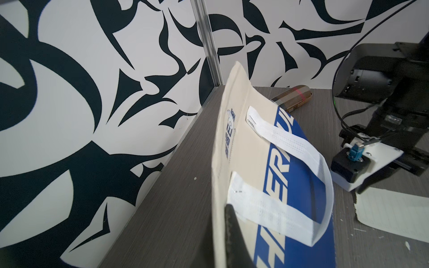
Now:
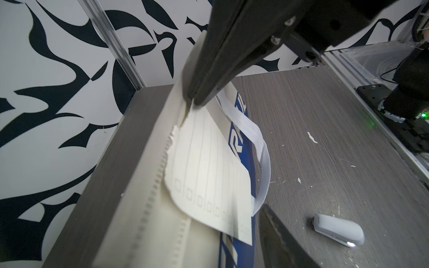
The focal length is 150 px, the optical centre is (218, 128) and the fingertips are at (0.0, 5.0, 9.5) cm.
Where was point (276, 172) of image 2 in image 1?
[370, 220]
